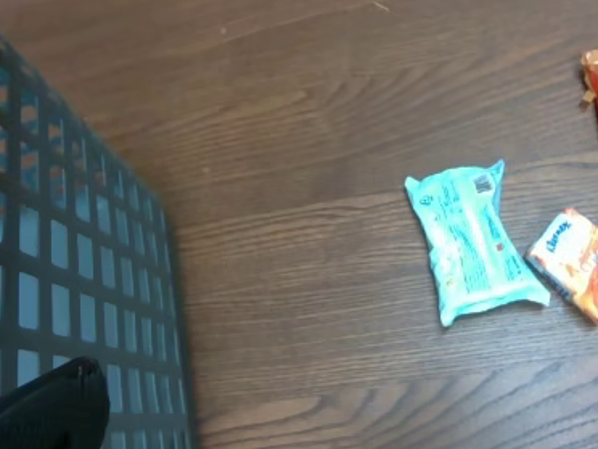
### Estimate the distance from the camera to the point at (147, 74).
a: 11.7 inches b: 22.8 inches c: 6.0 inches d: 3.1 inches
b

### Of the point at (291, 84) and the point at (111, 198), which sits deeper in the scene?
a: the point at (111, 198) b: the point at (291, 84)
b

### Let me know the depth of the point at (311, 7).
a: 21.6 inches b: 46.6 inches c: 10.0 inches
a

